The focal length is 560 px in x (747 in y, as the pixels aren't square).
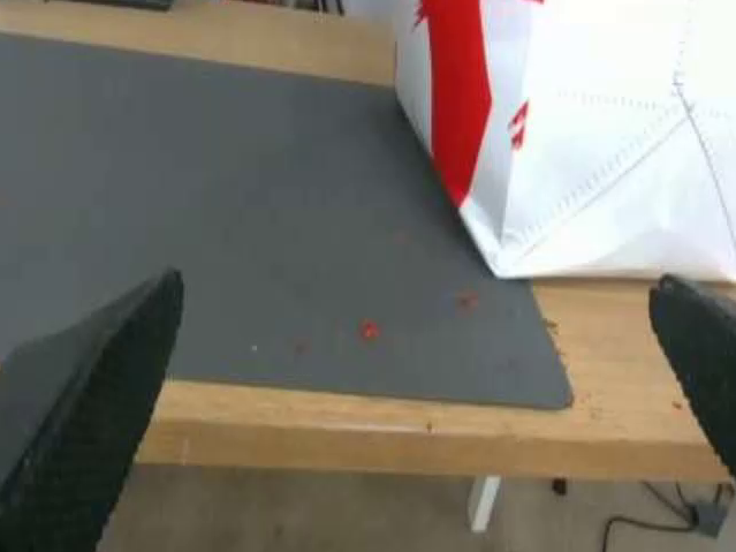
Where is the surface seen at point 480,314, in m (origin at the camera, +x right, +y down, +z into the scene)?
(0.060, 0.015, 0.294)

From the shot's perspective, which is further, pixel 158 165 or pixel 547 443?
pixel 158 165

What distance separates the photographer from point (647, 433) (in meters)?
0.243

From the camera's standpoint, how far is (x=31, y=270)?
0.280 metres

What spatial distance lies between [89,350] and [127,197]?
281mm

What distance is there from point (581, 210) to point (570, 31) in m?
0.074

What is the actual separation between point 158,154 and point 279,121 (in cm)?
10.8

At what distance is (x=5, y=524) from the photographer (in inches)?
2.58

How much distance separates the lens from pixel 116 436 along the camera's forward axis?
91 mm

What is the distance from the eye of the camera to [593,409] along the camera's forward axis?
25.0 centimetres

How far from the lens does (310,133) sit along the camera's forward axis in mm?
455

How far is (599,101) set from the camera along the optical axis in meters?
0.300

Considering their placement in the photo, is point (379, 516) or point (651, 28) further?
point (379, 516)

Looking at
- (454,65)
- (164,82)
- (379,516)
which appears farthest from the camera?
(379,516)

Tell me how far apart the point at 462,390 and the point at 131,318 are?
0.176 meters

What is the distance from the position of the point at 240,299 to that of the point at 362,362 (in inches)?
2.79

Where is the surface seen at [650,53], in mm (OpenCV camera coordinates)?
(152, -89, 295)

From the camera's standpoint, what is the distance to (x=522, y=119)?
30.1cm

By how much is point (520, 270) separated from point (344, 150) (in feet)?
0.562

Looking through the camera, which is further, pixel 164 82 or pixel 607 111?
pixel 164 82

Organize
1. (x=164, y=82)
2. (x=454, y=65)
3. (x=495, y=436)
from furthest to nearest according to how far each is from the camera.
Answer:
1. (x=164, y=82)
2. (x=454, y=65)
3. (x=495, y=436)

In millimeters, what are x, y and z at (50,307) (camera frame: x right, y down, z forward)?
(-151, 11, 261)

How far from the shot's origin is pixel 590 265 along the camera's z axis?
32.5 cm
